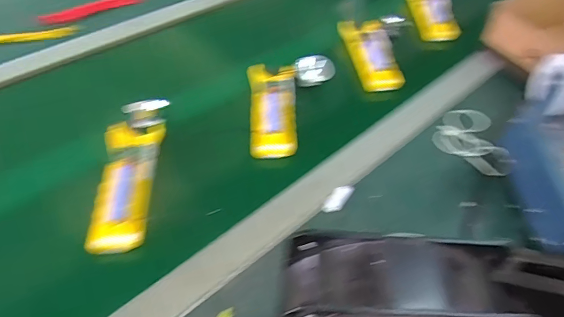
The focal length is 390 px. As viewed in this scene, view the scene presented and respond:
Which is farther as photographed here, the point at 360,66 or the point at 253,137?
the point at 360,66

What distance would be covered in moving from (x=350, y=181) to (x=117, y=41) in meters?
0.49

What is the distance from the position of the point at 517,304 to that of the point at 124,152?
0.42 m

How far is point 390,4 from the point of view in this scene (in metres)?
1.13

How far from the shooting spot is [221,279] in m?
0.38

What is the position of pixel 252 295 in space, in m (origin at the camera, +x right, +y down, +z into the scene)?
(-0.027, 0.127, 0.362)

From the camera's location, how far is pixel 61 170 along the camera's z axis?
0.62 metres

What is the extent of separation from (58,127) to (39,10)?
28.1 centimetres

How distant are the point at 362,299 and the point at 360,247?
0.03 meters

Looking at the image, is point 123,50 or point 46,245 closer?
point 46,245

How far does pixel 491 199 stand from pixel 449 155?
7.5cm

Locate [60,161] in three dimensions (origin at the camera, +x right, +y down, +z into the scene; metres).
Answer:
(-0.352, 0.005, 0.625)

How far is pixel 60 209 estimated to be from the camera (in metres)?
0.60

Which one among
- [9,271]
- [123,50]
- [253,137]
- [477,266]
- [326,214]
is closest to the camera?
[477,266]

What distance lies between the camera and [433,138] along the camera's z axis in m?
0.52

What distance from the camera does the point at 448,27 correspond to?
69.4 centimetres

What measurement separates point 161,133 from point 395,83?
34.1cm

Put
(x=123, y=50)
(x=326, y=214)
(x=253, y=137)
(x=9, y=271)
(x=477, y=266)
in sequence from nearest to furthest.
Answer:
(x=477, y=266)
(x=326, y=214)
(x=253, y=137)
(x=9, y=271)
(x=123, y=50)

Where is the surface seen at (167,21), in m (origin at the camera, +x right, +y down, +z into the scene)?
(-0.212, -0.252, 0.724)

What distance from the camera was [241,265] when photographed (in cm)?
38.6

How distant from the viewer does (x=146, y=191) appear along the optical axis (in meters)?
0.43

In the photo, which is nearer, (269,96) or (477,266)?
(477,266)

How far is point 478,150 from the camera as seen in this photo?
509mm
